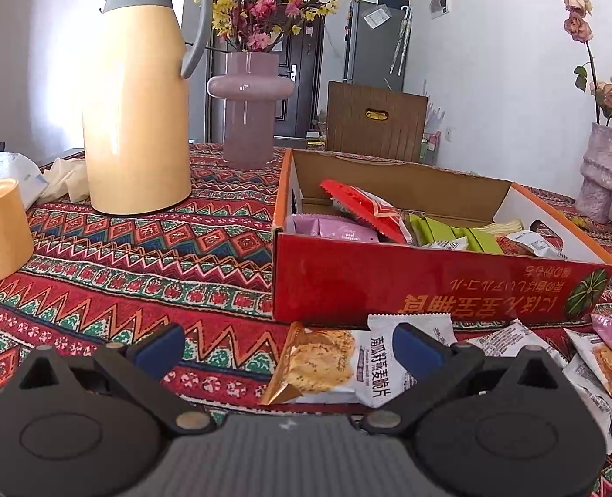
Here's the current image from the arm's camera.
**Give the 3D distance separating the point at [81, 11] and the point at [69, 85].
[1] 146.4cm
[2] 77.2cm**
2

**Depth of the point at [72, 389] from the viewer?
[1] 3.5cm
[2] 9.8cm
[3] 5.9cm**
3

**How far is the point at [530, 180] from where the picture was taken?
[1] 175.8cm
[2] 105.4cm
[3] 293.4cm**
2

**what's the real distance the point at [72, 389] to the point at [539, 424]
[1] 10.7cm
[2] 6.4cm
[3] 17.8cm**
1

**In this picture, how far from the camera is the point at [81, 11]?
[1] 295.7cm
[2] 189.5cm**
2

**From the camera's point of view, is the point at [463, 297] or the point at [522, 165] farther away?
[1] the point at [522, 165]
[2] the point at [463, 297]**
1

